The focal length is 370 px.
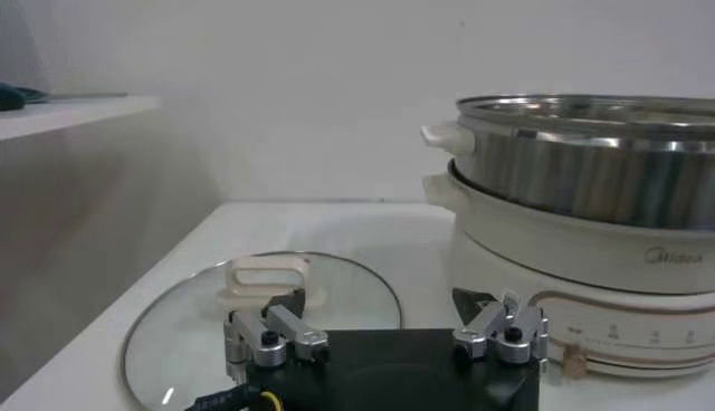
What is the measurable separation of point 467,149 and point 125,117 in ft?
2.184

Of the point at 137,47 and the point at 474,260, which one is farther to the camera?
the point at 137,47

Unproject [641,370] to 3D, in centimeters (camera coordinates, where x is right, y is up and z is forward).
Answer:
(23.0, -13.2, 29.8)

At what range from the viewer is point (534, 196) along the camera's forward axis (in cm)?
29.2

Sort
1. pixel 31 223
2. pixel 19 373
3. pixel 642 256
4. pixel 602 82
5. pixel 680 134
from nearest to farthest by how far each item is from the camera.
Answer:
1. pixel 680 134
2. pixel 642 256
3. pixel 602 82
4. pixel 31 223
5. pixel 19 373

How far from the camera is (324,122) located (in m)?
0.690

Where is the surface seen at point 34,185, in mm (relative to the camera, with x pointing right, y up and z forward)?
(-679, 48, 754)

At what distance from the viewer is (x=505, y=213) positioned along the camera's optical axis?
12.49 inches

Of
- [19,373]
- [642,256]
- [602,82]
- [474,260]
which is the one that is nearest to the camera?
[642,256]

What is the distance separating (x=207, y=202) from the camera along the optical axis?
75.8 cm

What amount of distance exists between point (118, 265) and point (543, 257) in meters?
0.873

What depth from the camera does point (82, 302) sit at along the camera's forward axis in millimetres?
863

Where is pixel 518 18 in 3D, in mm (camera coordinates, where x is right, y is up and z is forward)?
(266, 320, 612)

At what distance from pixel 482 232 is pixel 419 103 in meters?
0.388

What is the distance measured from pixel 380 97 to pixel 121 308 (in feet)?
1.678

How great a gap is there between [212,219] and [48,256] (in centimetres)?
47.0

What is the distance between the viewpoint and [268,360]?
5.88 inches

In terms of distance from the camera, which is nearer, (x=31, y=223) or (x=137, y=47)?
(x=137, y=47)

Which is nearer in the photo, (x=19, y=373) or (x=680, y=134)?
(x=680, y=134)

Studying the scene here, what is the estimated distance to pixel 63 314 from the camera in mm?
877

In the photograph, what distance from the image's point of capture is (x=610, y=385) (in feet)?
1.028

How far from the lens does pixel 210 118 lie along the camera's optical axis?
69.4 centimetres

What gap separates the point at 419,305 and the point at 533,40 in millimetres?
500
